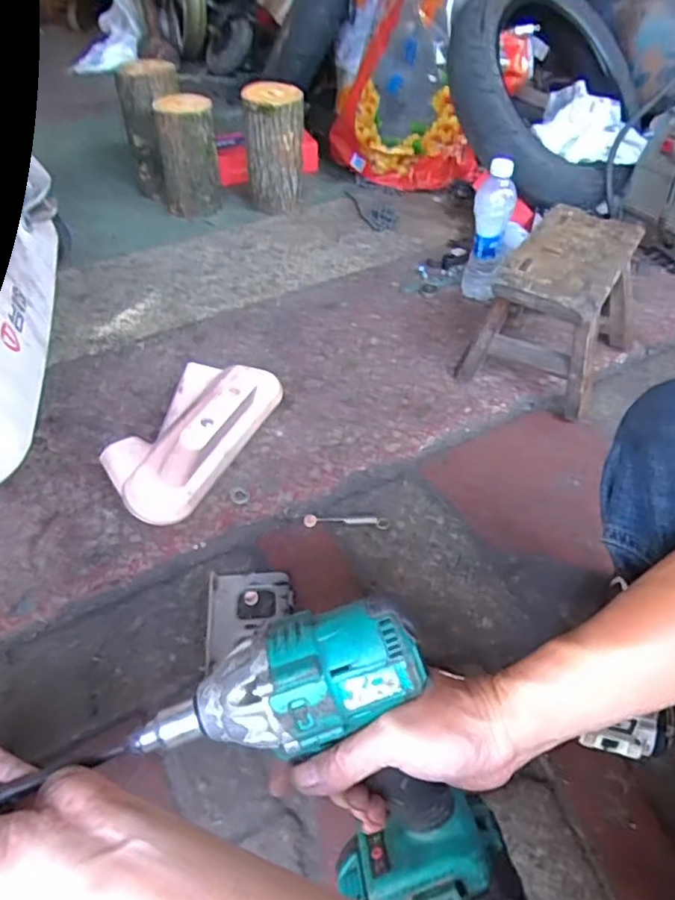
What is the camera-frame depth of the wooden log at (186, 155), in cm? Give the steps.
Edge pixels: (181, 93), (194, 217)
Actual size across the line of sight ~ 25.5 cm
Apparent size = sqrt((194 - 181)**2 + (217 - 93)**2) = 125 px
Focal length ~ 600 px
Distance = focal length * actual size / apparent size = 600 * 25.5 / 125 = 122.4 cm
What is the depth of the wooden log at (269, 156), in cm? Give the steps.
Edge pixels: (272, 81), (272, 214)
Actual size across the line of sight ~ 27.2 cm
Apparent size = 214 - 81 = 133 px
Distance = focal length * actual size / apparent size = 600 * 27.2 / 133 = 122.7 cm
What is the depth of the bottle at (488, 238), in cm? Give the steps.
Edge pixels: (504, 158), (473, 300)
Actual size across the line of sight ~ 24.2 cm
Apparent size = sqrt((504 - 473)**2 + (300 - 158)**2) = 145 px
Distance = focal length * actual size / apparent size = 600 * 24.2 / 145 = 100.1 cm
